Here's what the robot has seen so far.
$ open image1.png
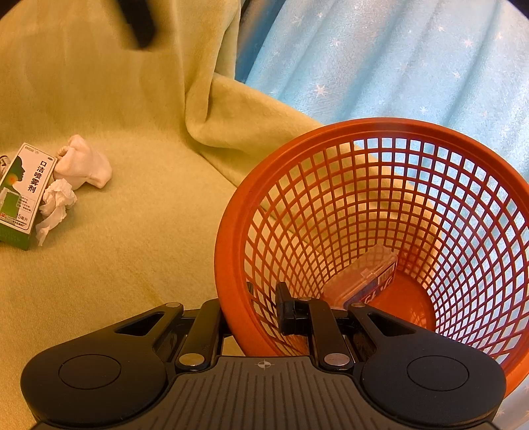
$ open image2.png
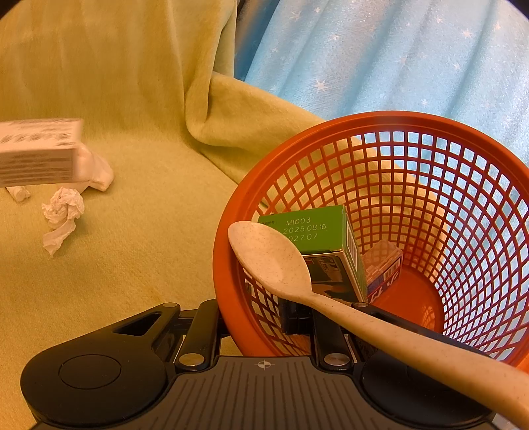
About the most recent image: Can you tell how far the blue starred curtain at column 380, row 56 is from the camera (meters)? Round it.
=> 0.40
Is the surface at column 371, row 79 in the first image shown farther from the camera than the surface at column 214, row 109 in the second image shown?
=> no
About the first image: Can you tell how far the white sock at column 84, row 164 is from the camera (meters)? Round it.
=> 0.28
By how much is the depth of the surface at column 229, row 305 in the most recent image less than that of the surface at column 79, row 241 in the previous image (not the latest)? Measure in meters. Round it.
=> 0.14
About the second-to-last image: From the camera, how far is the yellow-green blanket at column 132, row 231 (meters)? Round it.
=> 0.29
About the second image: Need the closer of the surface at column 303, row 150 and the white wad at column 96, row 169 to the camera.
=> surface at column 303, row 150
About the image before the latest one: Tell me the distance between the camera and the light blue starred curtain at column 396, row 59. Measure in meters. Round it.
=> 0.35
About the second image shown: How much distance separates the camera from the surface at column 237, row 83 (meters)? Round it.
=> 0.46
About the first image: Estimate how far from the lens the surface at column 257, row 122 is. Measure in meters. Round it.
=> 0.36
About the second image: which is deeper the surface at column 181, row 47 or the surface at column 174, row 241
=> surface at column 181, row 47
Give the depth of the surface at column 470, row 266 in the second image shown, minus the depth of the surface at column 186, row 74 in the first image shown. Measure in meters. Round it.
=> -0.26
